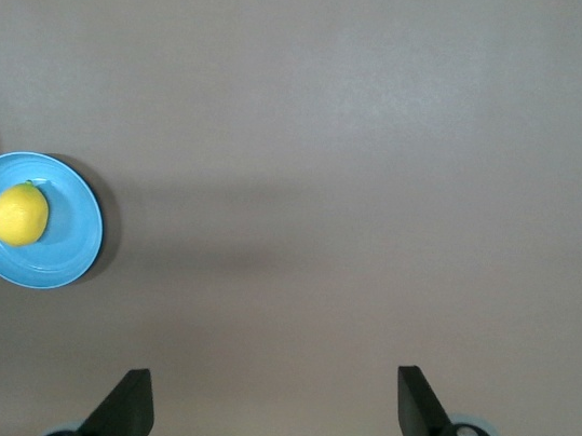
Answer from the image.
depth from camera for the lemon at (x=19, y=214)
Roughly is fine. around 56 centimetres
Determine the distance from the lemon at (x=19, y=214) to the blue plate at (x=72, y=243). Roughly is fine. around 8 centimetres
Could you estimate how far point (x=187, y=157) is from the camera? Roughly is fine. around 59 centimetres
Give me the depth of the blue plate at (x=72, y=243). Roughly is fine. around 61 centimetres
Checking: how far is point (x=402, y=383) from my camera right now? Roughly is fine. around 14 centimetres
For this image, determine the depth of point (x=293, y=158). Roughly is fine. around 58 centimetres
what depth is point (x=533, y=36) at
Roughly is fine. around 53 centimetres
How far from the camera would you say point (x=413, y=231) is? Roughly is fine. around 59 centimetres
